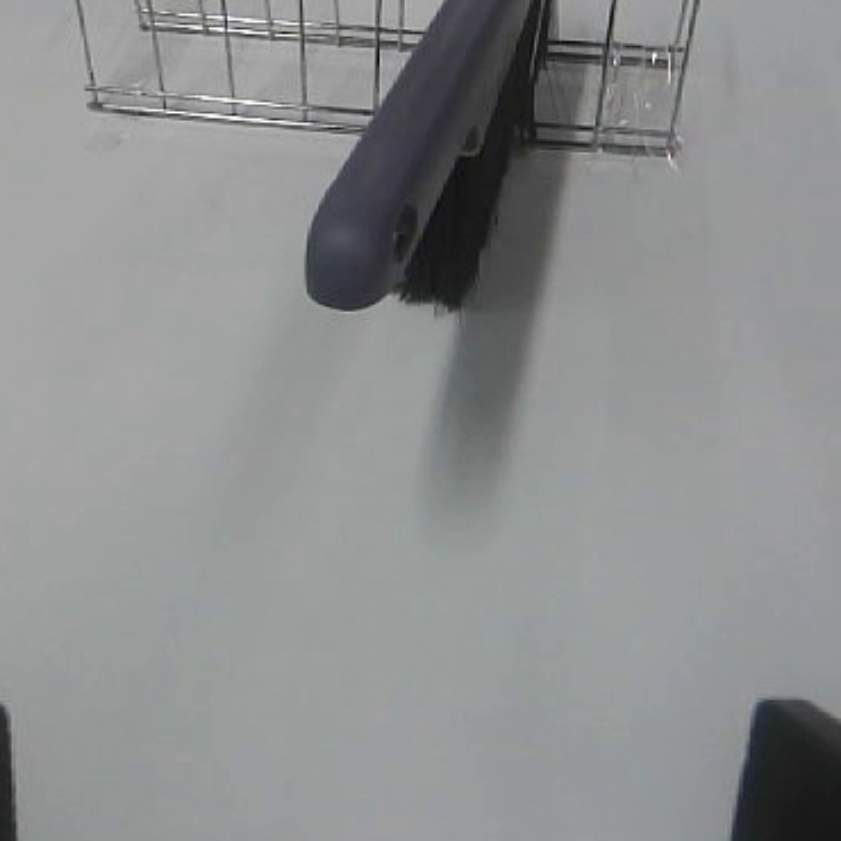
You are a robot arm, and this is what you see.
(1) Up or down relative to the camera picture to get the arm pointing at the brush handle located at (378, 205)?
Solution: up
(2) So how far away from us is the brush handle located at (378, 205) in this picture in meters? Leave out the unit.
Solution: 0.332
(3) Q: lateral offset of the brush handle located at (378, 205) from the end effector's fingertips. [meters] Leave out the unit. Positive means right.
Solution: 0.006
